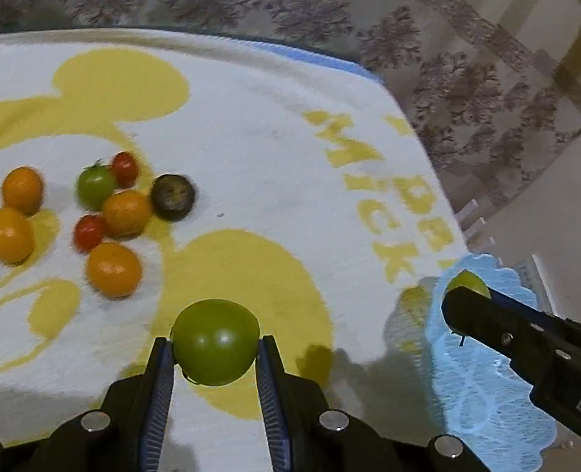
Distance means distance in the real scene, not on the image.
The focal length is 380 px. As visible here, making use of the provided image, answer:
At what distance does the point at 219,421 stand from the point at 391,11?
2.012 ft

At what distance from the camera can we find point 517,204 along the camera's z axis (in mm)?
1000

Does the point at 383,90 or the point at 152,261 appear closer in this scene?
the point at 152,261

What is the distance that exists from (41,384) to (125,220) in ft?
0.440

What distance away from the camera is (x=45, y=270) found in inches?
9.43

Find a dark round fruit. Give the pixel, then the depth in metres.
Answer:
[173, 197], 0.292 metres

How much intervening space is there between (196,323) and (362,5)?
572 millimetres

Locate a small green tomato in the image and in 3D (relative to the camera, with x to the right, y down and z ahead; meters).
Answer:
(96, 186), at (-0.148, -0.040, 0.265)

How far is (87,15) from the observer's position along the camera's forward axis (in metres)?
0.419

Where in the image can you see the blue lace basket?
(486, 400)

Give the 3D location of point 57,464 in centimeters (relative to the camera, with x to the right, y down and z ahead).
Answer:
(-4.3, 4.5, 5.3)

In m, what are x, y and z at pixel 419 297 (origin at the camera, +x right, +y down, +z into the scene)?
(0.129, 0.058, 0.359)

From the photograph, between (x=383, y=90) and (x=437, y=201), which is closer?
(x=437, y=201)

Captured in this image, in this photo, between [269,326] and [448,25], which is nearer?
[269,326]

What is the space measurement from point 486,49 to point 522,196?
0.585 meters

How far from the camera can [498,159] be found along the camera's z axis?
3.242 ft

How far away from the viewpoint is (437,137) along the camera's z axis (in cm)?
71.3

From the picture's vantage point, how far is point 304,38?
56.5cm

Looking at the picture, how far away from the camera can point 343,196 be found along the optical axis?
38.8 cm

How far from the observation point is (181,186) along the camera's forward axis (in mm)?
298
